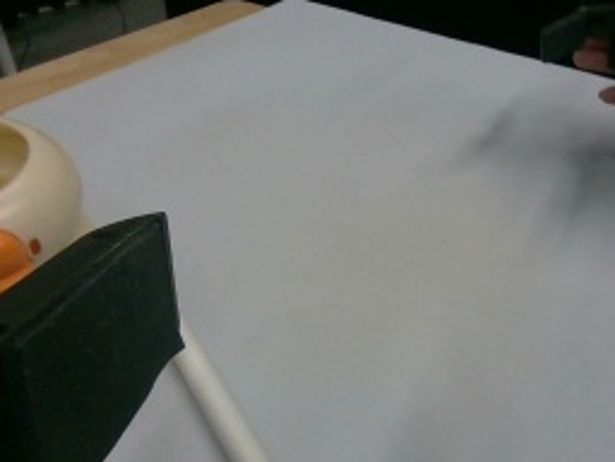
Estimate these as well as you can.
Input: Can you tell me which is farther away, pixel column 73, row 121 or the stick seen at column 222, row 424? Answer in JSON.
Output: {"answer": "pixel column 73, row 121"}
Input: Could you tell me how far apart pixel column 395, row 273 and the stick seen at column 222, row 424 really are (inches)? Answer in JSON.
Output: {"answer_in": 5.1}
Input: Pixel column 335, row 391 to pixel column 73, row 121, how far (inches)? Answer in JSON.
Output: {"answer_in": 12.3}
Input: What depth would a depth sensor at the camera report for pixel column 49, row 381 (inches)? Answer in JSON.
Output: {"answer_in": 2.6}
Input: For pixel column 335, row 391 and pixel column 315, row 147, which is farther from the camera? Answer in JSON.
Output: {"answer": "pixel column 315, row 147"}
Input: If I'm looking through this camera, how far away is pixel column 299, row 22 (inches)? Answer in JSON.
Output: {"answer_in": 24.7}
